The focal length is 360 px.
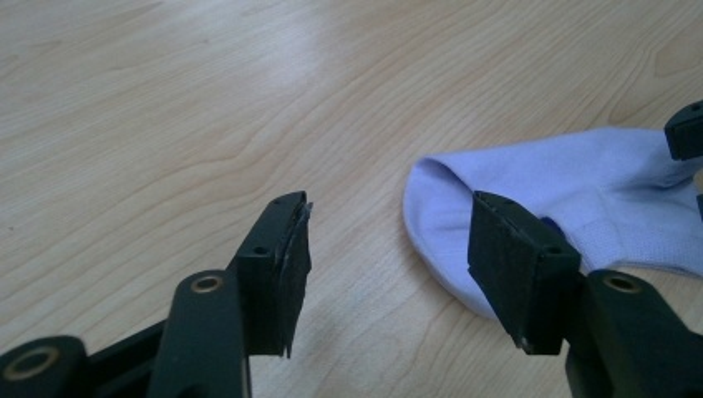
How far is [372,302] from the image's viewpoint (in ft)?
0.479

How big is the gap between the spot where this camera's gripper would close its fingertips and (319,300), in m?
0.052

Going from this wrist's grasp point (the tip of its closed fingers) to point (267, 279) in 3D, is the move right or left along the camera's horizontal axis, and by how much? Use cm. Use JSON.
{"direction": "left", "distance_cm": 2.6}

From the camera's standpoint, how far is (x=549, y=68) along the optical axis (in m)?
0.223

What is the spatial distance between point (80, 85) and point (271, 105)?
0.118 metres

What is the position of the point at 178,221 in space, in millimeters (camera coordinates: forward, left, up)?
(165, 80, -10)

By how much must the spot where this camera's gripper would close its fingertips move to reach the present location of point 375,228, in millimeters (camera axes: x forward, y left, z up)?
(50, -1, -6)

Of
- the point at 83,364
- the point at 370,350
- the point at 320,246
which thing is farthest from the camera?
the point at 320,246

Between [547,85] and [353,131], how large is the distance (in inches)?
4.83

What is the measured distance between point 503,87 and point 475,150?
6.4 centimetres

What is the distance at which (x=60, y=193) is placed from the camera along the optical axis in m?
0.173

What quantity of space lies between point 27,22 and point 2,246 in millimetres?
180

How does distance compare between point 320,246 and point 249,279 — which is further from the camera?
point 320,246

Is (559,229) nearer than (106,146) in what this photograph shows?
Yes

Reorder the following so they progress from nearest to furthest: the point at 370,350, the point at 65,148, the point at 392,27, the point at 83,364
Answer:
the point at 83,364, the point at 370,350, the point at 65,148, the point at 392,27

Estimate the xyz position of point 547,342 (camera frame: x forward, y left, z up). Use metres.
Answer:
(0.072, -0.039, -0.029)

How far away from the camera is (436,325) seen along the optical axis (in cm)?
14.1

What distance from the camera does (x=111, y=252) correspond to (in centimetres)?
15.7

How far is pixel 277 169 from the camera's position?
18.1 cm

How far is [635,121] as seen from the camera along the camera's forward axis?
0.199 metres

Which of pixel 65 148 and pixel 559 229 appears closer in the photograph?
pixel 559 229

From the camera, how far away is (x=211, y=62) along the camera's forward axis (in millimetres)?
225

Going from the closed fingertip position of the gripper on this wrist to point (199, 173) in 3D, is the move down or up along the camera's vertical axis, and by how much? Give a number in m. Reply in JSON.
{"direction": "up", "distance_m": 0.020}

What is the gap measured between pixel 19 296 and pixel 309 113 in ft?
0.501

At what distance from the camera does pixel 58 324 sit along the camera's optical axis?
0.141 meters

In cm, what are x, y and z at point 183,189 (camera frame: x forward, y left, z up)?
(17.4, 8.2, 0.5)

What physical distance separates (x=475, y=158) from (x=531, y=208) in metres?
0.034
